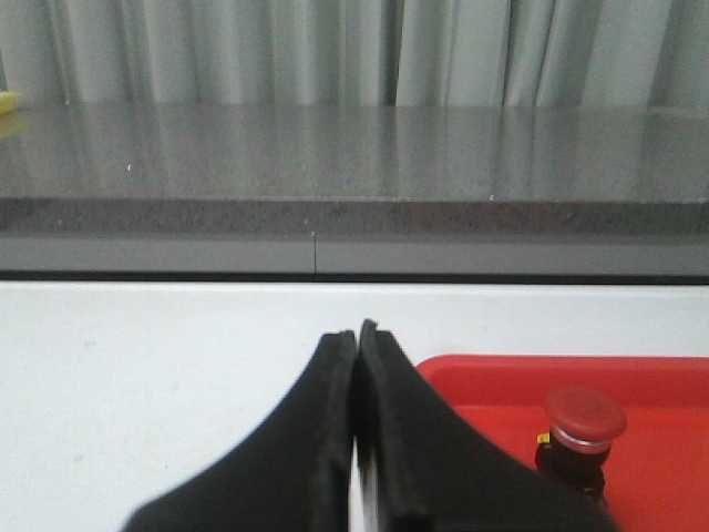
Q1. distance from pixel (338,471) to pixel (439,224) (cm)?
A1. 48.5

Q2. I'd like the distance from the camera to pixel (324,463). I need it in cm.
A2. 7.0

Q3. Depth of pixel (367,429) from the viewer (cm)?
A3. 9.7

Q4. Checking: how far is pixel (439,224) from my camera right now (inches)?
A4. 21.5

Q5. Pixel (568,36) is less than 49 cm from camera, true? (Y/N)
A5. N

